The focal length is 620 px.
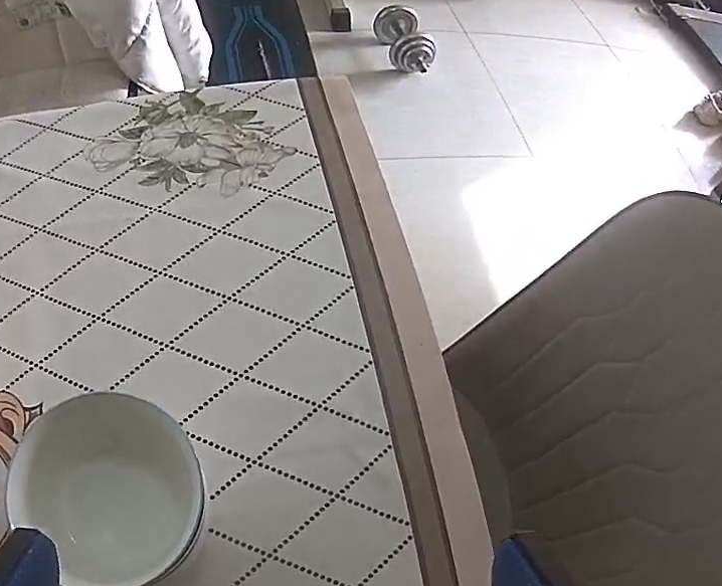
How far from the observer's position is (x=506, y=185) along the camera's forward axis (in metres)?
1.551

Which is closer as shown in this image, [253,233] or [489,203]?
[253,233]

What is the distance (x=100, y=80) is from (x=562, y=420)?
94.4cm

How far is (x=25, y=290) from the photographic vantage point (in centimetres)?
45.9

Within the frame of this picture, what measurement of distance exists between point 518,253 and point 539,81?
0.711 meters

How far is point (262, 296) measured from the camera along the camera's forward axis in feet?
1.586

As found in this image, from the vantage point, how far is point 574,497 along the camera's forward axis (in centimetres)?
57.8

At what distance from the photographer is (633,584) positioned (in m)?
0.457

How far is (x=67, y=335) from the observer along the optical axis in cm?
44.3

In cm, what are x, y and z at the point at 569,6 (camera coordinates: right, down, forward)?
(83.0, -111.6, 213.2)

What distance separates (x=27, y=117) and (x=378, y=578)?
564mm

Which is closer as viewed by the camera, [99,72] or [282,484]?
[282,484]

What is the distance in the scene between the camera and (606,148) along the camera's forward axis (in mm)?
1702

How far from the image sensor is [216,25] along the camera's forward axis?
1.519 meters

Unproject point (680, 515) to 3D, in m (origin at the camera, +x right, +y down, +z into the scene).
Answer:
(0.269, 0.171, 0.438)

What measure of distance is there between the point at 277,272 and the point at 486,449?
383 millimetres

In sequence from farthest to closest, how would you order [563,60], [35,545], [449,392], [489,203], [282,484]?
[563,60] → [489,203] → [449,392] → [282,484] → [35,545]

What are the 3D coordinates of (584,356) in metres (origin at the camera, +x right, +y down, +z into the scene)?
(0.221, 0.057, 0.581)

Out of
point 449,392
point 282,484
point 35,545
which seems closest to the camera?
point 35,545

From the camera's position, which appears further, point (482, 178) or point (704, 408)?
point (482, 178)

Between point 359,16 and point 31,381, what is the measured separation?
1.752 metres

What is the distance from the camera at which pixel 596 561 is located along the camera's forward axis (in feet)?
1.685

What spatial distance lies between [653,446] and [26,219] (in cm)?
58.8
